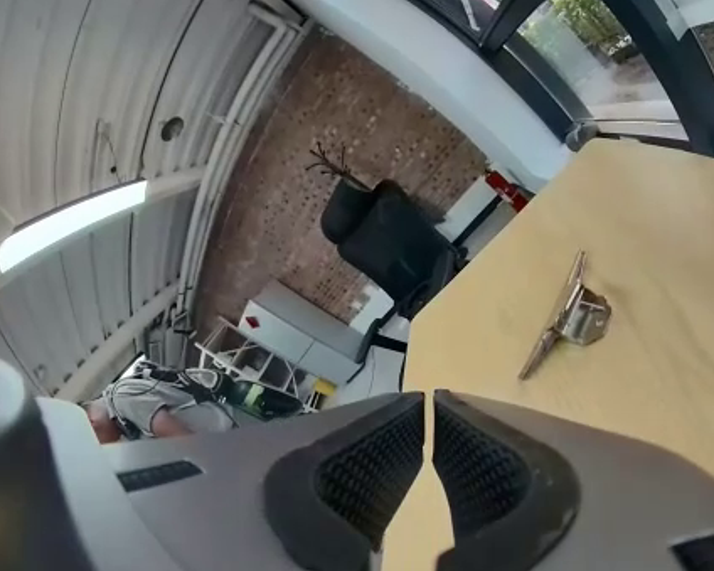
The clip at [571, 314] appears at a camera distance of 0.2 m.
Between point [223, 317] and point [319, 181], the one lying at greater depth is point [223, 317].
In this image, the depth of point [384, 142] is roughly 2.3 m.
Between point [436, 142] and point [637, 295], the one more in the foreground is point [637, 295].
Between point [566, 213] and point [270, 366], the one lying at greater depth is point [270, 366].
